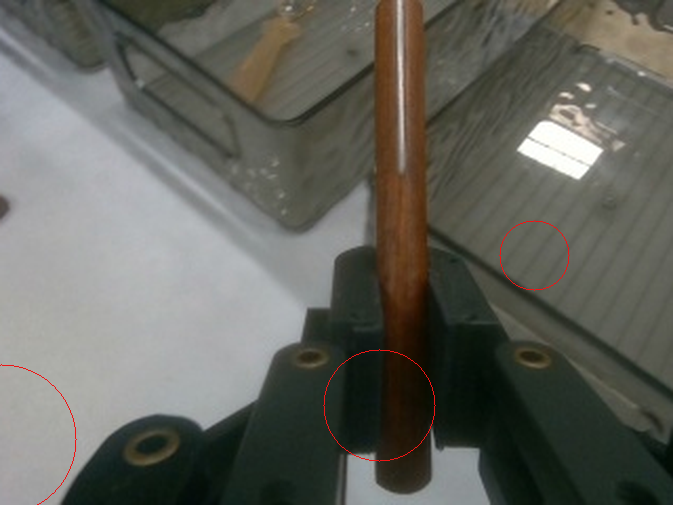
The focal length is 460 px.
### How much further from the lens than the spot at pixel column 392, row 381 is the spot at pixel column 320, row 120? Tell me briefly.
Something like 9.3 centimeters.

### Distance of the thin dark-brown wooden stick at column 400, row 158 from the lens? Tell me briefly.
Roughly 8.8 centimeters.

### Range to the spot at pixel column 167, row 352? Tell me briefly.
Roughly 20.2 centimeters.

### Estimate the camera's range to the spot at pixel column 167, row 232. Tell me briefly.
23.4 centimeters or so.

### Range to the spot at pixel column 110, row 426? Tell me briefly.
The spot at pixel column 110, row 426 sits about 18.7 centimeters away.

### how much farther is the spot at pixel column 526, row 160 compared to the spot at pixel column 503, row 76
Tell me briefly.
Estimated 4.5 centimeters.

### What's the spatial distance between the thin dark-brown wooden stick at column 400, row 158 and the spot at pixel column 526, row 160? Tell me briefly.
Straight line: 19.9 centimeters.

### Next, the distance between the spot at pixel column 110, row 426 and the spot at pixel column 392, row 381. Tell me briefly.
Straight line: 15.1 centimeters.

